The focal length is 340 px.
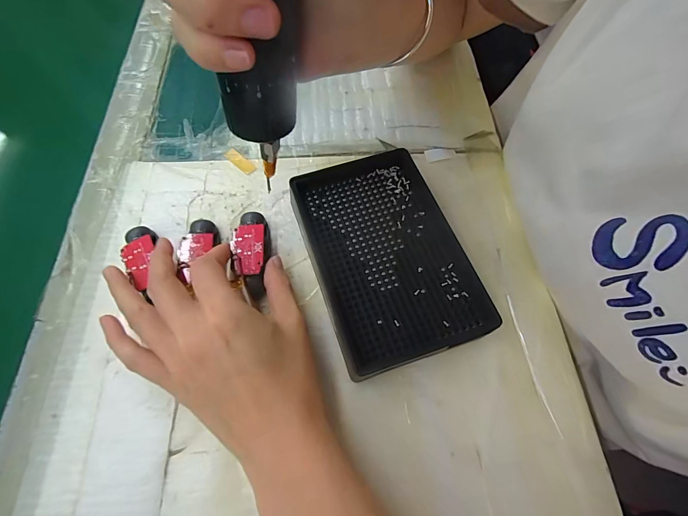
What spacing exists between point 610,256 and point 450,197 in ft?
0.373

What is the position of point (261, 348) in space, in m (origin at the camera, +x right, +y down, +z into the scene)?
(-0.041, 0.044, 0.171)

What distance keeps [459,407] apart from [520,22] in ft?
0.904

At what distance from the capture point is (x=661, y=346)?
15.6 cm

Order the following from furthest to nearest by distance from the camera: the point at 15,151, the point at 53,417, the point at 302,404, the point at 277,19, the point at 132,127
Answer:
the point at 15,151, the point at 132,127, the point at 53,417, the point at 302,404, the point at 277,19

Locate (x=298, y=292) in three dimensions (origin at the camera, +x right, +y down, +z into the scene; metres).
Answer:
(-0.032, 0.023, 0.237)

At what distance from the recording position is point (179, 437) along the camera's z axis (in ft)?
0.645

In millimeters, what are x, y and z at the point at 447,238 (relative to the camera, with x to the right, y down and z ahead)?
(70, -14, 239)

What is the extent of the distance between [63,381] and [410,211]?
245 millimetres

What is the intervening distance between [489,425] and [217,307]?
6.71 inches

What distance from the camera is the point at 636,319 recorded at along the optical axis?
162 mm

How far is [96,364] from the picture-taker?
20.8 centimetres

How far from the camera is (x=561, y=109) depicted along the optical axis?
0.670 ft

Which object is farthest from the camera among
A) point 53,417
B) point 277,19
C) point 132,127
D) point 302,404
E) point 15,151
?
point 15,151

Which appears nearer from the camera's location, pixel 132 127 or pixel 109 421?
pixel 109 421

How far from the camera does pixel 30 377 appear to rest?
20.3cm

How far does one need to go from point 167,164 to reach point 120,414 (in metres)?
0.186

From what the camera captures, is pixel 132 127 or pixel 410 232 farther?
pixel 132 127

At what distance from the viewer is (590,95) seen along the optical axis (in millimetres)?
187

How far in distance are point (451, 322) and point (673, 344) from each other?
95mm

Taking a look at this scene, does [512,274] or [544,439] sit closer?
[544,439]

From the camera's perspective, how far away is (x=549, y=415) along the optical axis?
214 mm

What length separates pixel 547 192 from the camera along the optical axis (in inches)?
8.75
